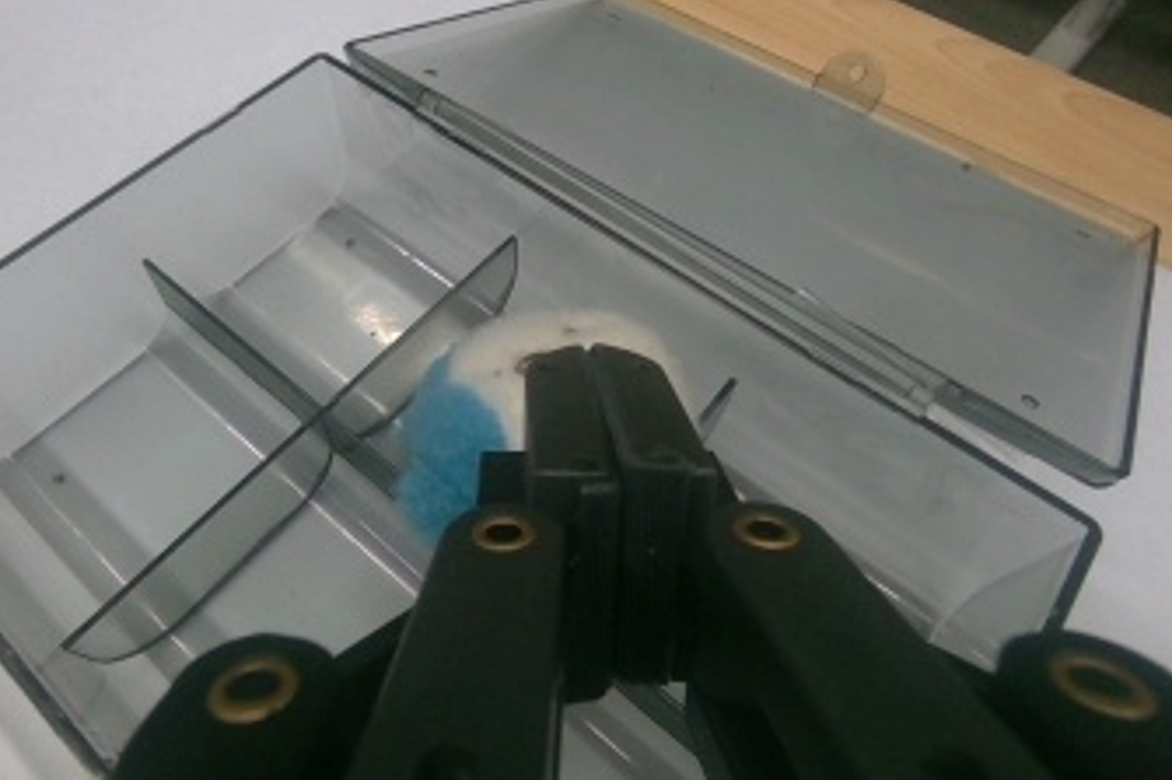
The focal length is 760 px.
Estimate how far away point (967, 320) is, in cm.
19.4
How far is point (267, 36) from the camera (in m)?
0.260
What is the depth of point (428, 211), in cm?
21.0
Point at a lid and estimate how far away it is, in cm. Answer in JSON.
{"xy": [953, 285], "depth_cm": 19.9}
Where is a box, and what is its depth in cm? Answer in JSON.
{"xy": [113, 438], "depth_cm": 17.6}
